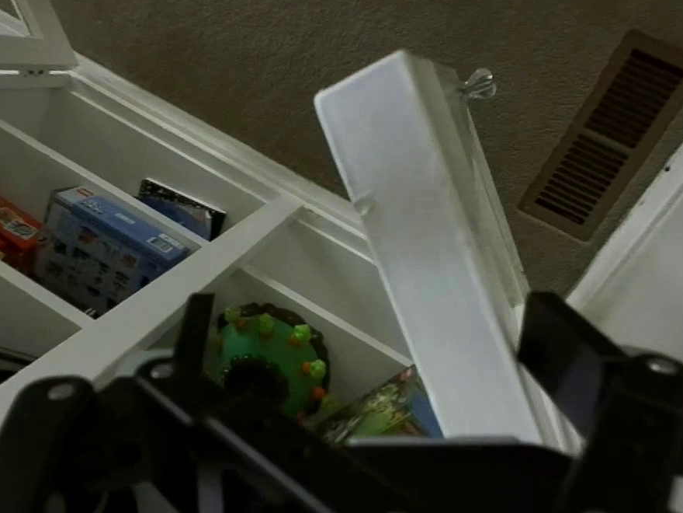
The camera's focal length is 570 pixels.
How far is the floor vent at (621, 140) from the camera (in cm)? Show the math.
Physical span ~ 13.8 cm
Edges: (578, 110), (647, 158)
Span in the image = sqrt((647 - 578)**2 + (158 - 110)**2) = 84 px
Distance = focal length * physical span / span in the image = 570 * 13.8 / 84 = 93.6 cm
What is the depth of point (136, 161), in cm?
113.8
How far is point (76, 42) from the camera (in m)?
1.218
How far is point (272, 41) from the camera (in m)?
1.086
